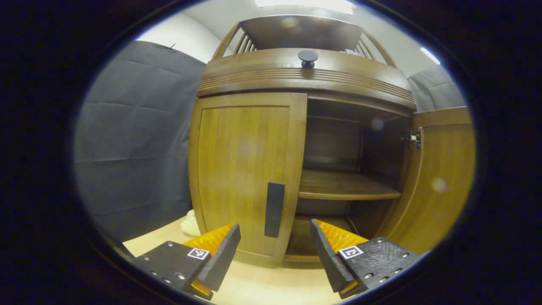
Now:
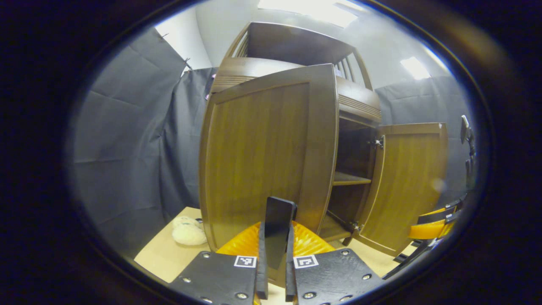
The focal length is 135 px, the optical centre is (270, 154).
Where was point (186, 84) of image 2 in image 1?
hidden
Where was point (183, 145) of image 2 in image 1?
hidden
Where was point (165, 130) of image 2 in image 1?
hidden
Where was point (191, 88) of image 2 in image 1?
hidden
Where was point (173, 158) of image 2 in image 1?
hidden
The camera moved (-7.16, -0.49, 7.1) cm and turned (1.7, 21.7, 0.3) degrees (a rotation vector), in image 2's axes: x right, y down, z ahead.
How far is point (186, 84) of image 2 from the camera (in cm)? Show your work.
Same point in image 1: hidden, so can't triangulate
Estimated depth ≈ 61.5 cm
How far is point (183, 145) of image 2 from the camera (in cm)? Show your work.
Same point in image 1: hidden, so can't triangulate
Estimated depth ≈ 57.9 cm
